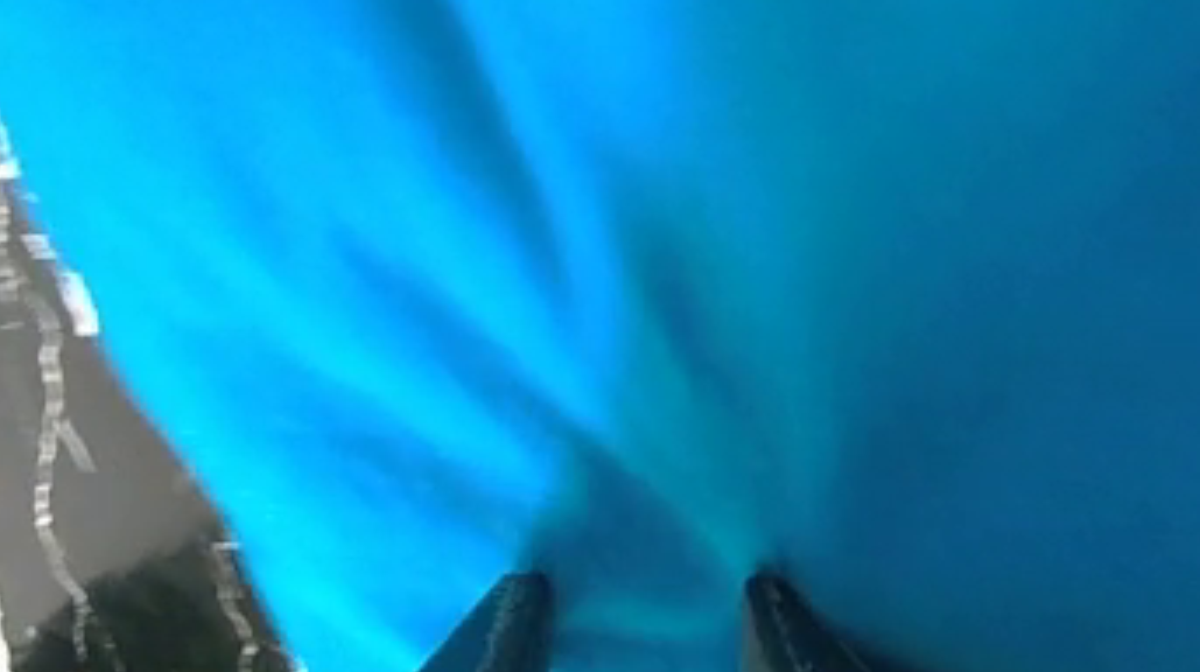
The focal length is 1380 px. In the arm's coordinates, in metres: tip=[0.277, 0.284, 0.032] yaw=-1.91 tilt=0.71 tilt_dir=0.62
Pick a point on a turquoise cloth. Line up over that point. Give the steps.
Turquoise cloth: pixel (1044, 117)
Spot straight below the gripper: (654, 598)
Offset right in the image ~ 0.036 m
Offset up in the image ~ 0.058 m
Image right, in the arm's axes = (cos(yaw), sin(yaw)) = (cos(-1.91), sin(-1.91)) = (-0.333, -0.943)
Image up, in the arm's axes = (-sin(yaw), cos(yaw)) = (0.943, -0.333)
Move = offset right * image right + offset up * image up = 0.036 * (-0.333, -0.943) + 0.058 * (0.943, -0.333) = (0.043, -0.053) m
New position = tip + move = (0.277, 0.284) + (0.043, -0.053) = (0.320, 0.231) m
Length of the move = sqrt(0.043**2 + (-0.053)**2) = 0.068 m
Already lined up (within 0.02 m)? 0.068 >= 0.02, so no
